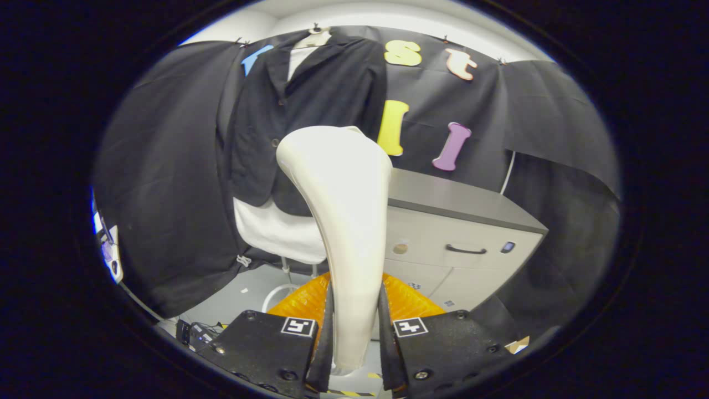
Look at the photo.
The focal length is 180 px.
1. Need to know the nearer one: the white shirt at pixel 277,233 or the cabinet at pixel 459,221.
cabinet
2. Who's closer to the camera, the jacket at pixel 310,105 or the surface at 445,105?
jacket at pixel 310,105
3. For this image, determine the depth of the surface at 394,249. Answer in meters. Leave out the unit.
0.387
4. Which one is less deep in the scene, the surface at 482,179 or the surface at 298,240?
surface at 298,240
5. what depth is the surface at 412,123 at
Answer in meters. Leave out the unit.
0.785
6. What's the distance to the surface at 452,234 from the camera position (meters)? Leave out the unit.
0.342
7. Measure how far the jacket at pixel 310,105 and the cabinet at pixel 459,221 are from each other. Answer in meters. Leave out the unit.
0.457
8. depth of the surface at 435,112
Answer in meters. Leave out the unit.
0.740
